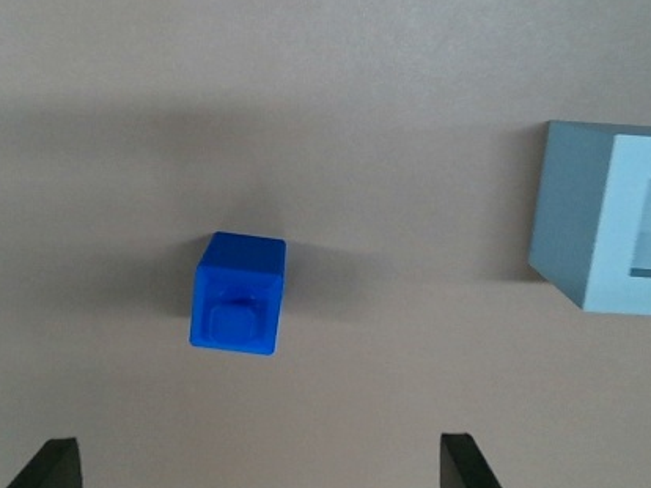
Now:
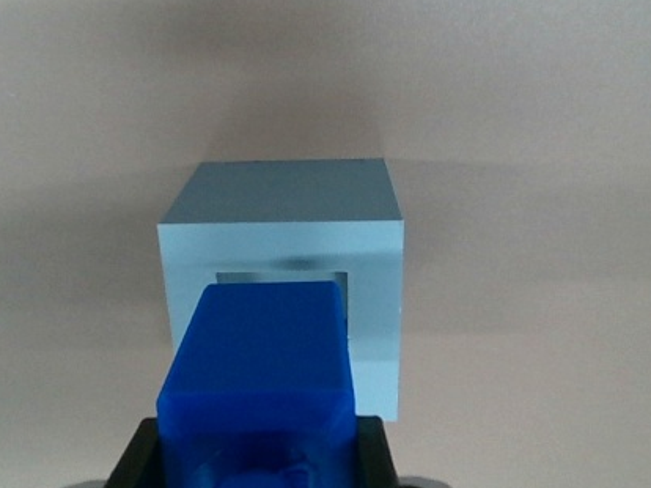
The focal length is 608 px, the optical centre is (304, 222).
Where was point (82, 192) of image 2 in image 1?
[445, 138]
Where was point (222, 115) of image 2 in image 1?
[576, 83]
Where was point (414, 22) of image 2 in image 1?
out of view
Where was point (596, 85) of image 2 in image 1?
out of view
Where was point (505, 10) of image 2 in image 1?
out of view
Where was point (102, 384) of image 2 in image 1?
[411, 317]
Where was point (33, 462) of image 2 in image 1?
[323, 392]
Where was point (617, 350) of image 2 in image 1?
out of view
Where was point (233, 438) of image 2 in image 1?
moved
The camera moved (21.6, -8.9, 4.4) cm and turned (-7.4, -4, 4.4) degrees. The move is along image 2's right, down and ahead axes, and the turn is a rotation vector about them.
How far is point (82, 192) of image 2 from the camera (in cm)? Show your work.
Same point in image 1: (445, 138)
Lens distortion: small
Corrected for the turn = (445, 138) rotated by (7.4, 4, -4.4) degrees = (485, 41)
Disparity in x = 485 - 82 = 403 px
Pixels from centre = 485 - 304 = 181 px
Depth = (focal length * move right - pixels from centre * move ahead) / disparity = (608 * 21.6 - 181 * 4.4) / 403 = (13132.8 - 796.4) / 403 = 12336.4 / 403 = 30.6 cm
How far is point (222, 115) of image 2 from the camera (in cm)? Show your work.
Same point in image 1: (576, 83)
Lens distortion: small
Corrected for the turn = (576, 83) rotated by (7.4, 4, -4.4) degrees = (626, -33)
Disparity in x = 626 - 222 = 404 px
Pixels from centre = 626 - 304 = 322 px
Depth = (focal length * move right - pixels from centre * move ahead) / disparity = (608 * 21.6 - 322 * 4.4) / 404 = (13132.8 - 1416.8) / 404 = 11716 / 404 = 29.0 cm
